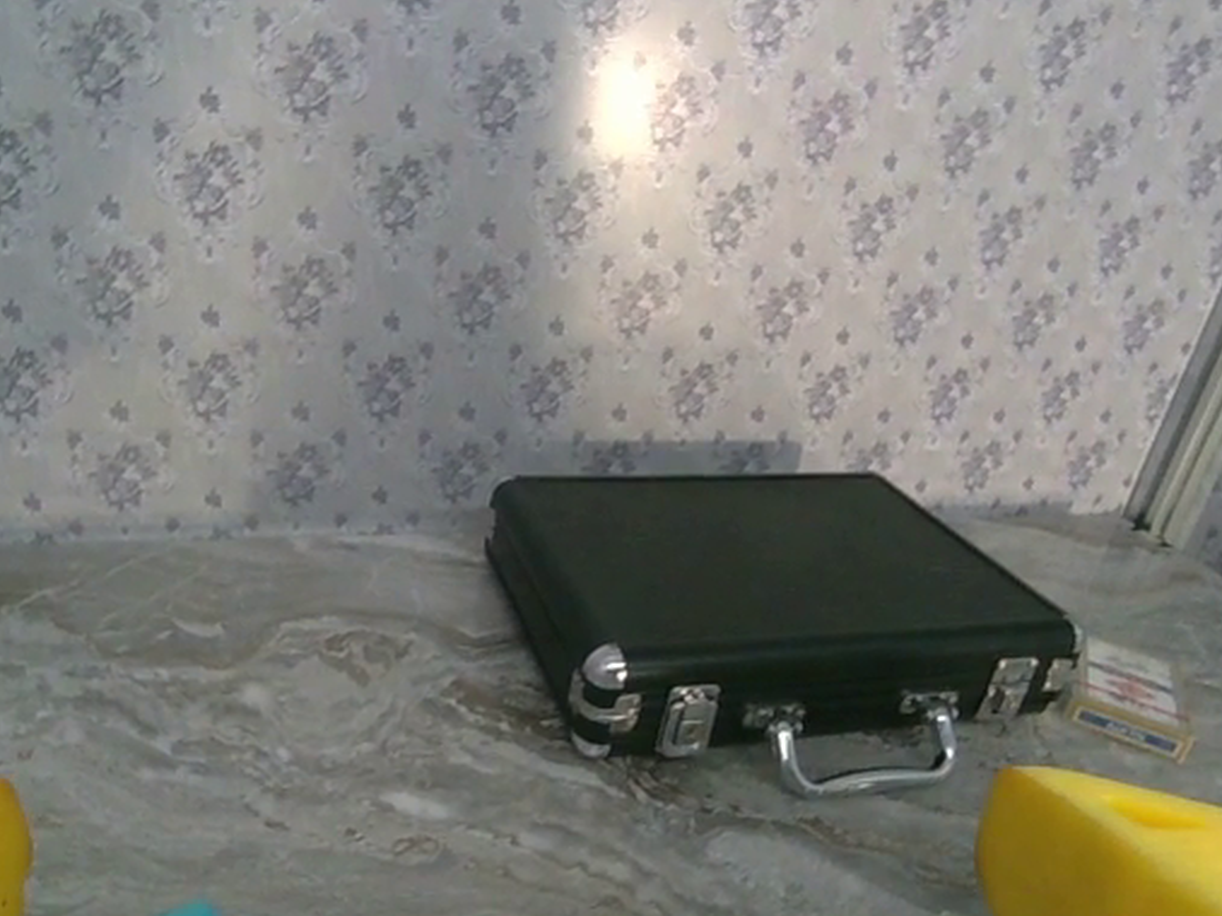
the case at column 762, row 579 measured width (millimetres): 307
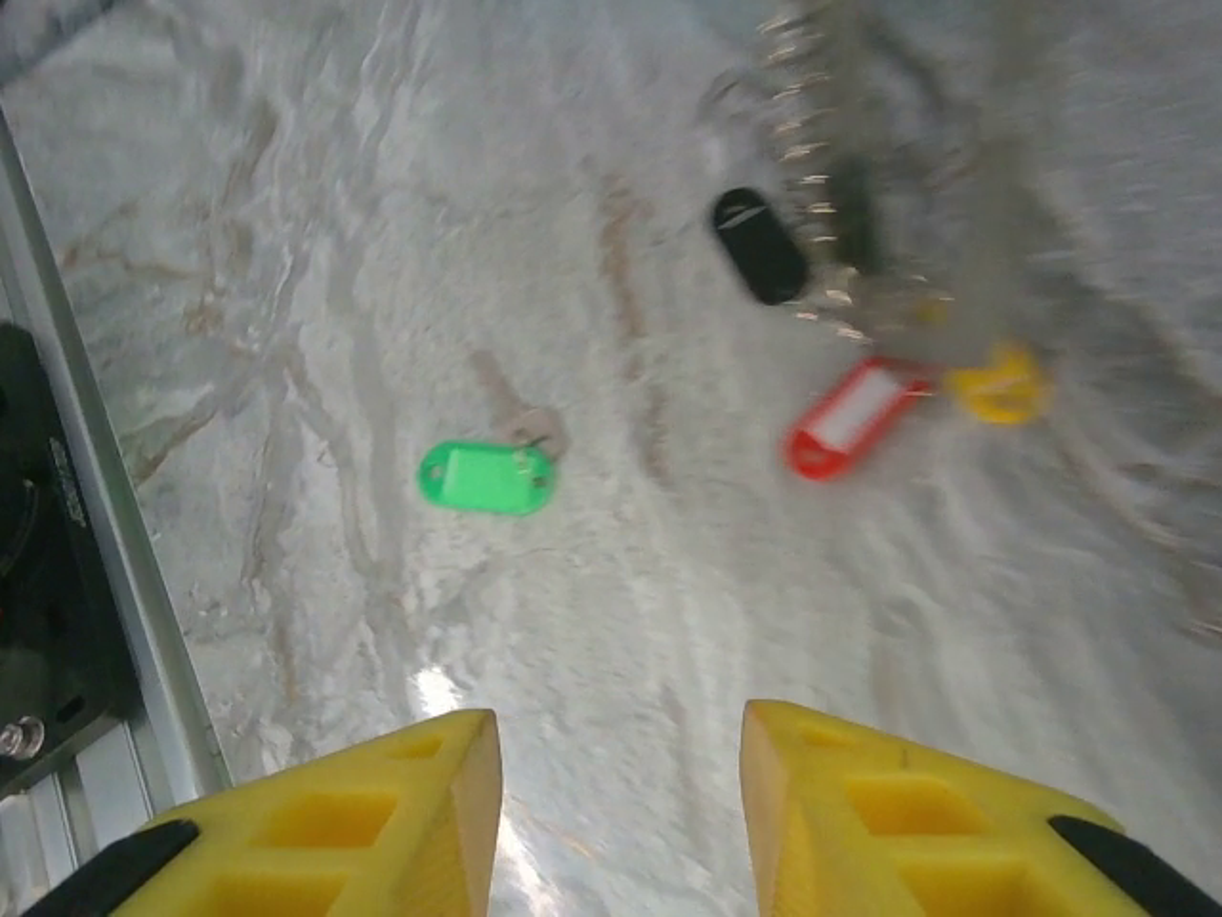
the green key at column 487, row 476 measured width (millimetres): 22
